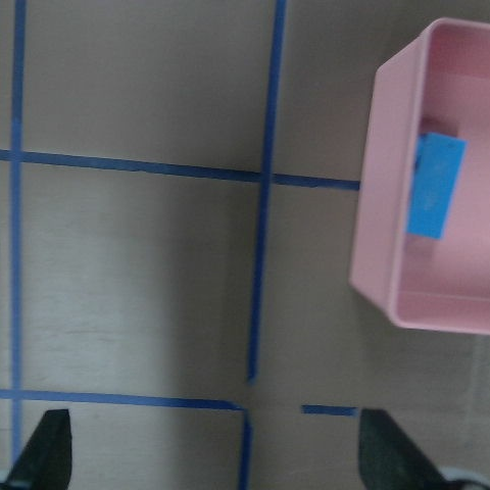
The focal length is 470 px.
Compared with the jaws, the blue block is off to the right.
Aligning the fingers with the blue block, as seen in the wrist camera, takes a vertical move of 11 centimeters up.
